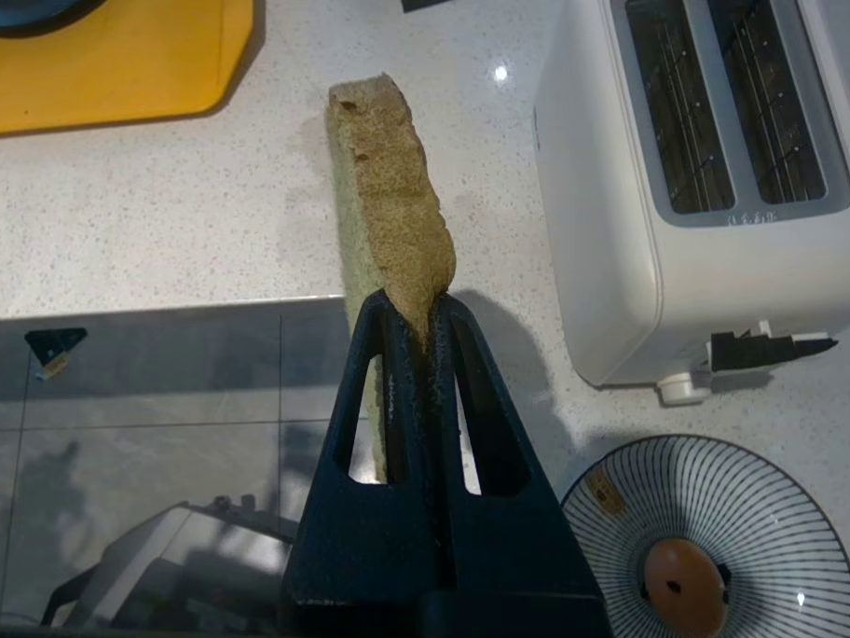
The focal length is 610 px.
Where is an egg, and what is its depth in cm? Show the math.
Location: (685, 576)
Edge pixels: (653, 609), (717, 570)
Size in pixels = √((717 - 653)² + (609 - 570)²) = 75 px
Physical size ≈ 4.4 cm
Distance from the camera = focal length · physical size / size in pixels = 610 · 4.4 / 75 = 35.8 cm
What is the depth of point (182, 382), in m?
1.336
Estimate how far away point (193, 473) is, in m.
1.282
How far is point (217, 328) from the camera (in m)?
1.360
